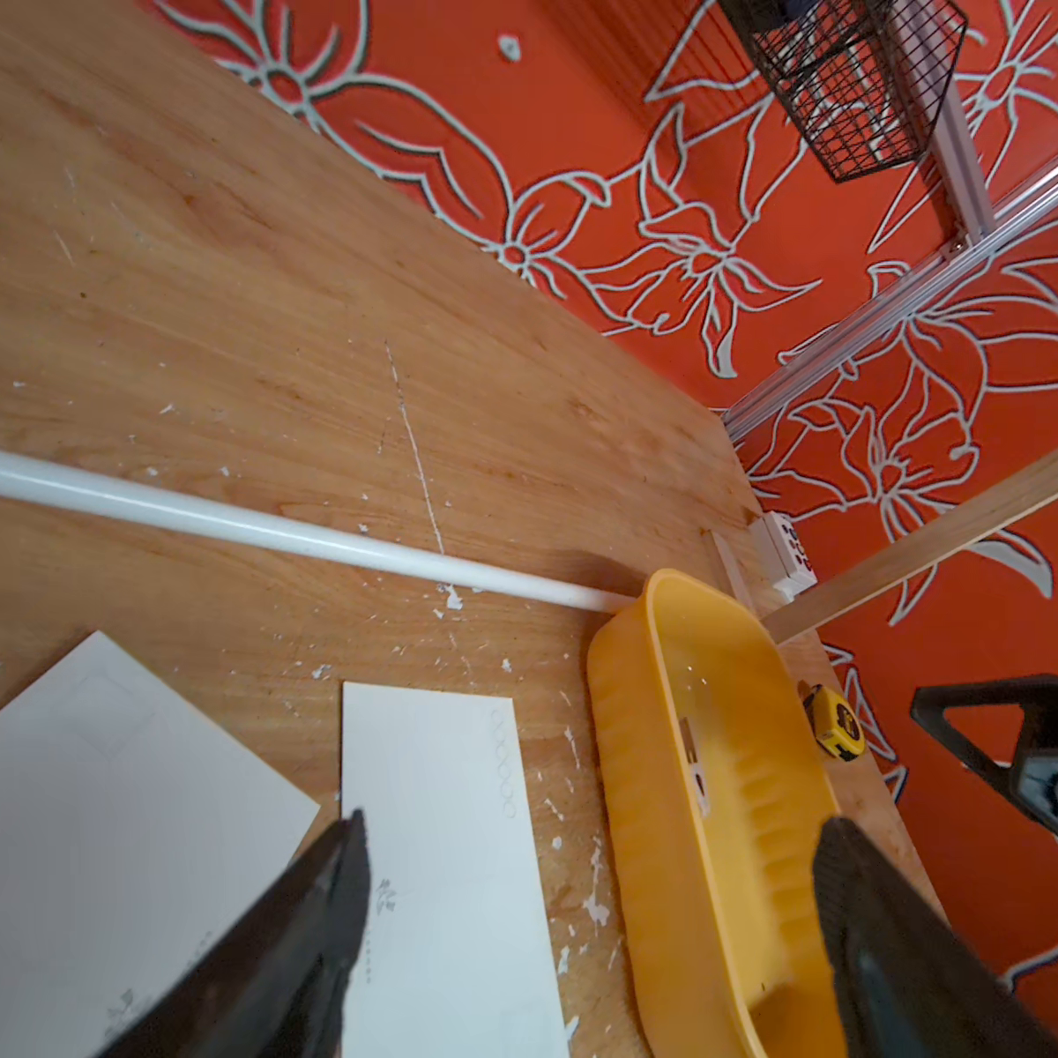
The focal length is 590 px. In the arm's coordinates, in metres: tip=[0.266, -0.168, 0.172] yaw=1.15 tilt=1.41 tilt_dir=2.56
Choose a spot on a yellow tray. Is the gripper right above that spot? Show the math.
Yellow tray: at (693, 692)
Going straight down, the gripper lands at: (201, 1027)
Gap right in the picture ≈ 0.246 m
Gap up in the picture ≈ 0.214 m
Picture right, in the arm's axes = (cos(yaw), sin(yaw)) = (cos(1.15), sin(1.15)) = (0.408, 0.913)
Picture up, in the arm's axes = (-sin(yaw), cos(yaw)) = (-0.913, 0.408)
Move = gap right × picture right + gap up × picture up = 0.246 × (0.408, 0.913) + 0.214 × (-0.913, 0.408) = (-0.095, 0.312) m
Target = tip + move = (0.266, -0.168) + (-0.095, 0.312) = (0.171, 0.144) m
Length of the move = √((-0.095)² + 0.312²) = 0.326 m
Lined up (within 0.02 m)? 0.326 ≥ 0.02, so no
